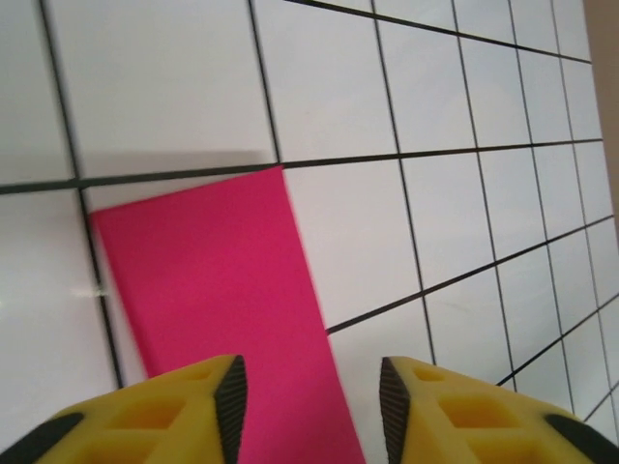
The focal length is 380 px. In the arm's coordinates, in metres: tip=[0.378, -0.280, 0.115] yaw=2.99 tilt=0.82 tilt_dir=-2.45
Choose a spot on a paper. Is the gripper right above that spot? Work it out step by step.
Paper: pixel (218, 290)
Going straight down, the gripper lands at: (186, 329)
Offset right in the picture ≈ 0.015 m
Offset up in the picture ≈ 0.017 m
Picture right, in the arm's axes = (cos(yaw), sin(yaw)) = (cos(2.99), sin(2.99)) = (-0.989, 0.151)
Picture up, in the arm's axes = (-sin(yaw), cos(yaw)) = (-0.151, -0.989)
Move = offset right × picture right + offset up × picture up = 0.015 × (-0.989, 0.151) + 0.017 × (-0.151, -0.989) = (-0.017, -0.015) m
Goal = tip + move = (0.378, -0.280) + (-0.017, -0.015) = (0.361, -0.295) m
Distance to move = √((-0.017)² + (-0.015)²) = 0.023 m
Lined up (within 0.02 m)? 0.023 ≥ 0.02, so no
